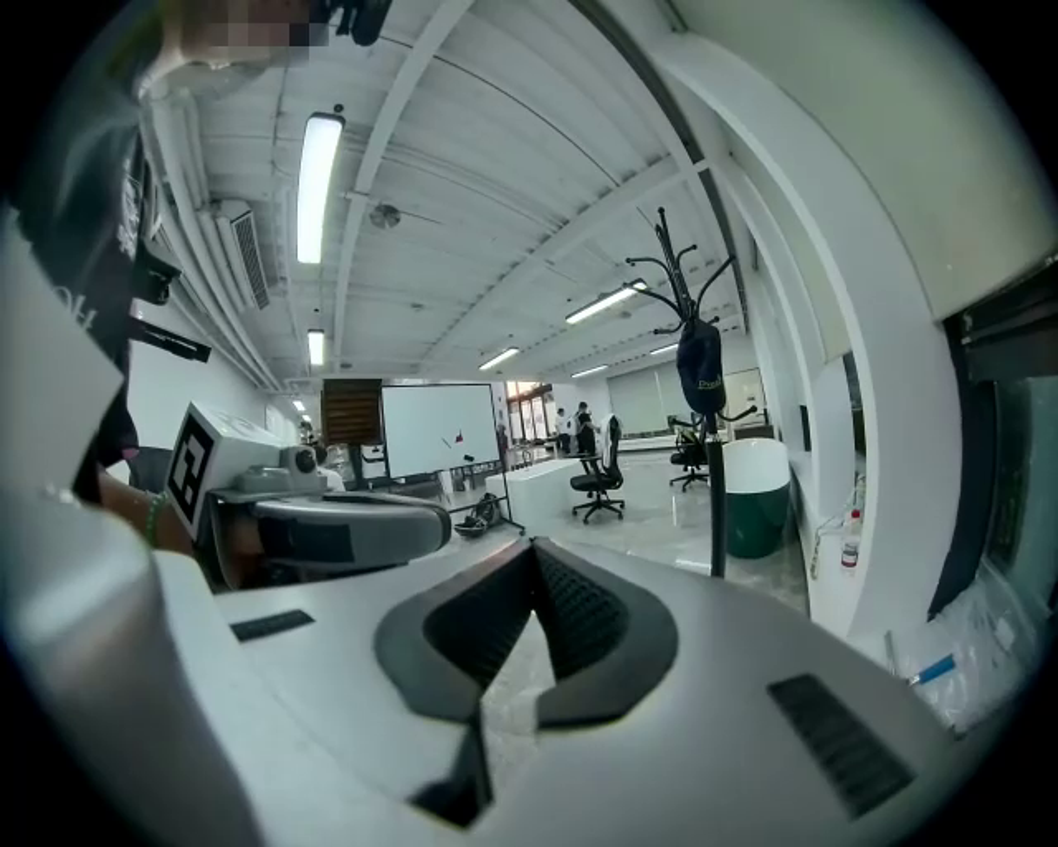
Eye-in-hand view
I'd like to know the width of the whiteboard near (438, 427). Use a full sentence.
The width of the whiteboard near (438, 427) is 117.7 centimeters.
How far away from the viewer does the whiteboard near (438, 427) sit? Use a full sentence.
The whiteboard near (438, 427) appears at a camera distance of 253.8 centimeters.
